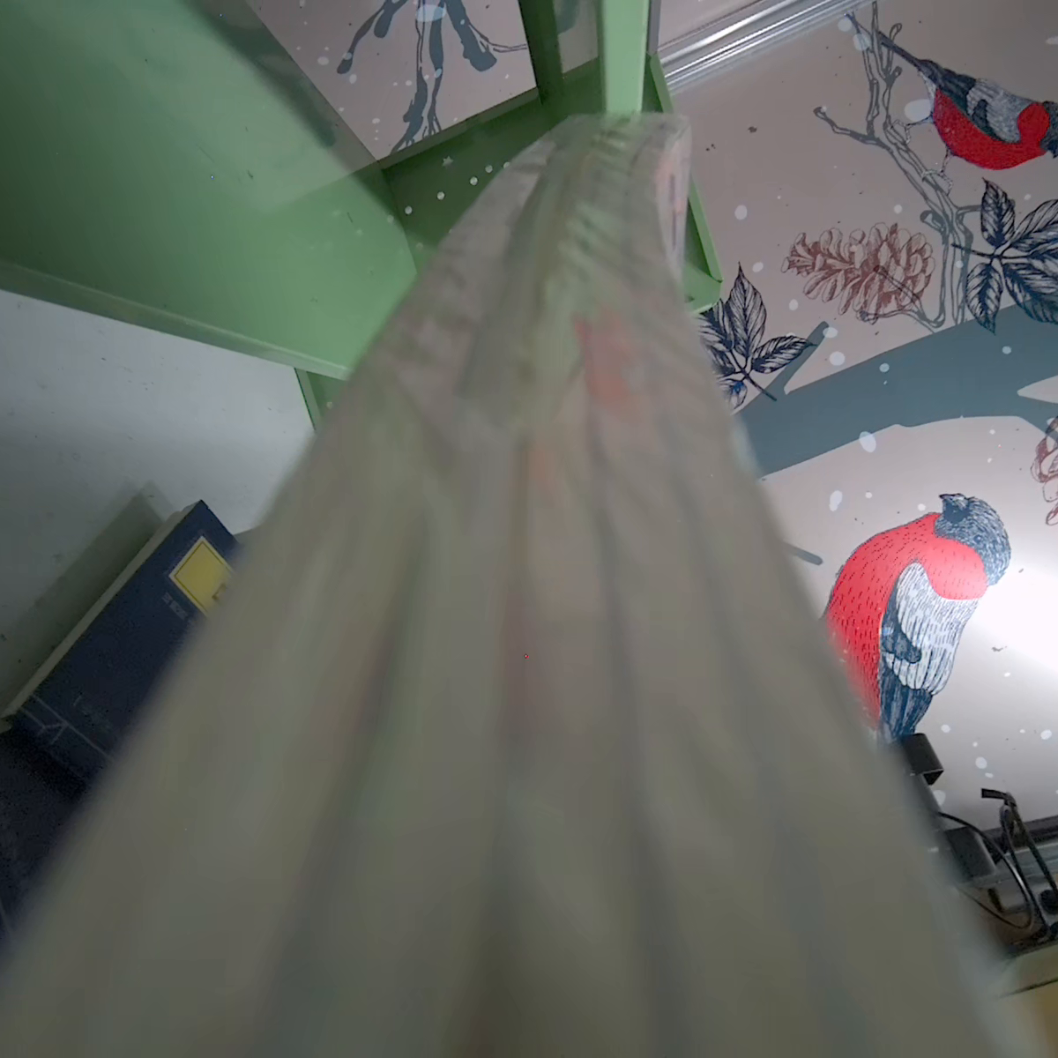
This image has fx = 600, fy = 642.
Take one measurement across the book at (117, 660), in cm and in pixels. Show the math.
Physical size ≈ 12.9 cm
Edges: (43, 751), (226, 529)
Apparent size = sqrt((226 - 43)^2 + (751 - 529)^2) = 288 px
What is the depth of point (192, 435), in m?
0.37
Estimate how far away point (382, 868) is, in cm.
7.7
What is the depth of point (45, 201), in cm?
15.0
